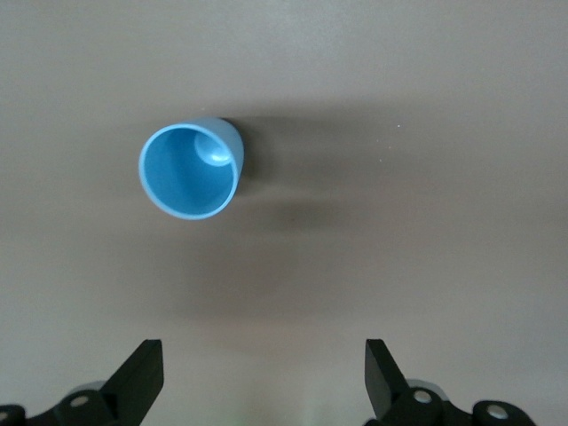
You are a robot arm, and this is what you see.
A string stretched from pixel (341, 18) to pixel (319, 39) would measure 1 inch.
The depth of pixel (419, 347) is 19 inches.
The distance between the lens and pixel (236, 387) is 21 inches.
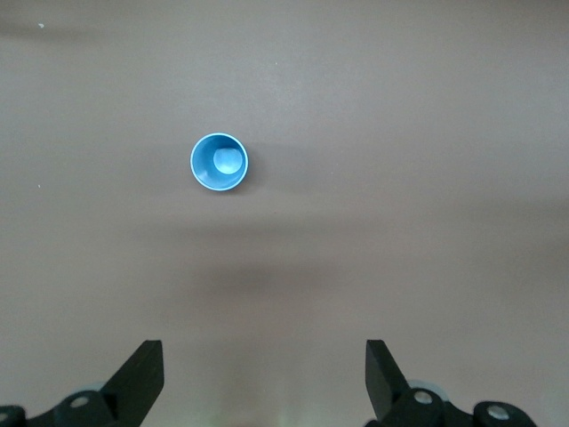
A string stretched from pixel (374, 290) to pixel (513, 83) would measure 17 inches.
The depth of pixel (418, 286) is 25 inches.
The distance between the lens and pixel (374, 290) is 25 inches.
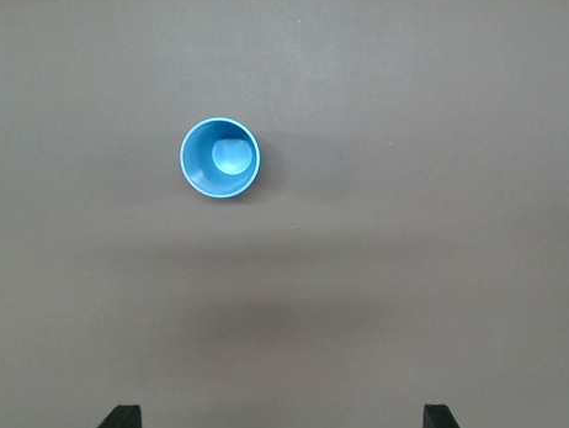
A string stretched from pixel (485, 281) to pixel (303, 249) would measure 10 inches.
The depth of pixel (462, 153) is 23 inches.
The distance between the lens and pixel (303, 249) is 24 inches.
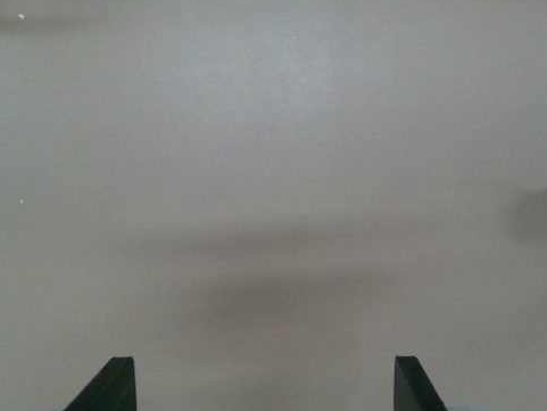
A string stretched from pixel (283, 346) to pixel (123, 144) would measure 15 inches.
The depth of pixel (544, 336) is 25 inches.
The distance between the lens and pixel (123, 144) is 24 inches.
